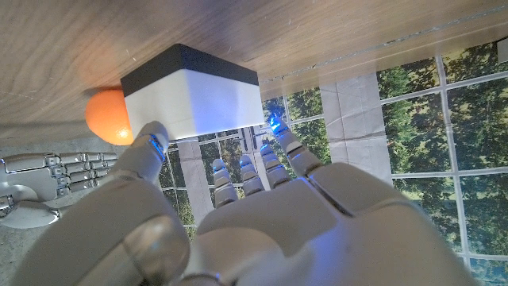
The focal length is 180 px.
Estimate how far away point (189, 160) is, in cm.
89.8
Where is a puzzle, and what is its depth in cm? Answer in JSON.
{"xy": [194, 92], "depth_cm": 18.0}
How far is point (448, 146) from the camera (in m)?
0.45
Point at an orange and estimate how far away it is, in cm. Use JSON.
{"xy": [107, 116], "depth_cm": 23.3}
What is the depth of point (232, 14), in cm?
14.0
